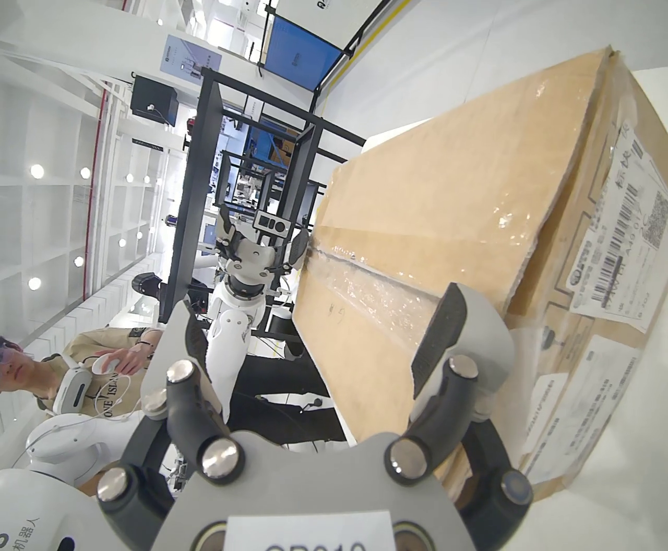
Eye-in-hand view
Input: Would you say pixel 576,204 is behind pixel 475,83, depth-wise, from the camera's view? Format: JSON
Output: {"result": false}
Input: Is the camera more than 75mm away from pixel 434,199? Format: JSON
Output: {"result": true}
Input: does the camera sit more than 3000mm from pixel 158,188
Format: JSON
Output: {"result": true}
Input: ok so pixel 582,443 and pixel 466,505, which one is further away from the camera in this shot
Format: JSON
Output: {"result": "pixel 582,443"}
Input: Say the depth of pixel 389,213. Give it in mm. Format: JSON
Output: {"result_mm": 204}
